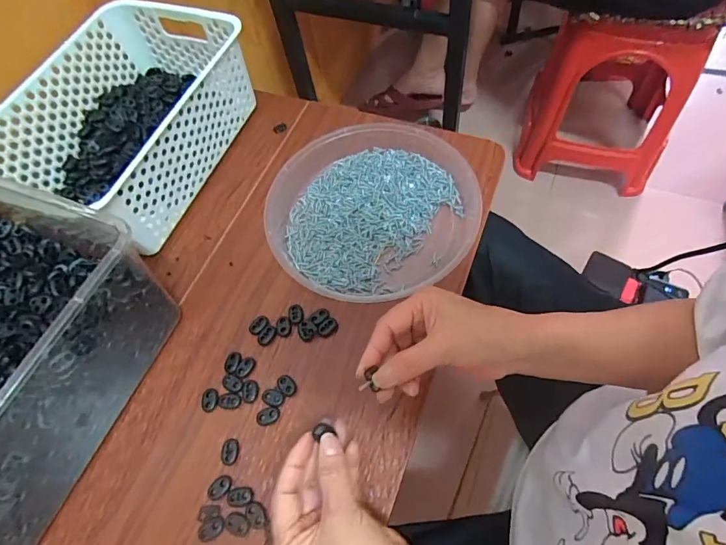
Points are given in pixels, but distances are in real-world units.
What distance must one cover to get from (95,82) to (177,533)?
21.65 inches

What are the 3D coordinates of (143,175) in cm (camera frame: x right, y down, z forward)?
(-22.4, -9.9, 45.2)

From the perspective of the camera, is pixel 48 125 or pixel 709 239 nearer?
pixel 48 125

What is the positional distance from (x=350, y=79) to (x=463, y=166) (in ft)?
3.10

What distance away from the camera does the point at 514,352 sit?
1.014 ft

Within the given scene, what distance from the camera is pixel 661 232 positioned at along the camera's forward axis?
1107 mm

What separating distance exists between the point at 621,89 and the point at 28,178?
4.916 ft

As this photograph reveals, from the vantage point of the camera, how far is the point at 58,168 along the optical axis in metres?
0.56

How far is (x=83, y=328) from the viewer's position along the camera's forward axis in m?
0.36

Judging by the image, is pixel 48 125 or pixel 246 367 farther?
pixel 48 125

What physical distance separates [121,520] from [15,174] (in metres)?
0.41

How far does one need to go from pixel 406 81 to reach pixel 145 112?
807 mm

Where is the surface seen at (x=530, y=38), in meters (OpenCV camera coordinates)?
(0.569, -0.791, 1.412)

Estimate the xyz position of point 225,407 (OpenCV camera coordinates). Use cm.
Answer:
(-13.1, 13.0, 41.8)

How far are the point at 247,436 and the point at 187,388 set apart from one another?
3.38 inches

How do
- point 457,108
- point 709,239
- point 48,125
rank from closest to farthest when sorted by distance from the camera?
1. point 48,125
2. point 709,239
3. point 457,108

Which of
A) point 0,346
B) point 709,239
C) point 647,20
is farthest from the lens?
point 709,239

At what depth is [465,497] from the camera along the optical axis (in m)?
0.78

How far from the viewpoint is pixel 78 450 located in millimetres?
408

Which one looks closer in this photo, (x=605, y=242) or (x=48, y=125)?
(x=48, y=125)

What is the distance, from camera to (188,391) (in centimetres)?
44.4

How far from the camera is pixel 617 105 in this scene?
50.51 inches

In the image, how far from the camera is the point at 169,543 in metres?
0.37
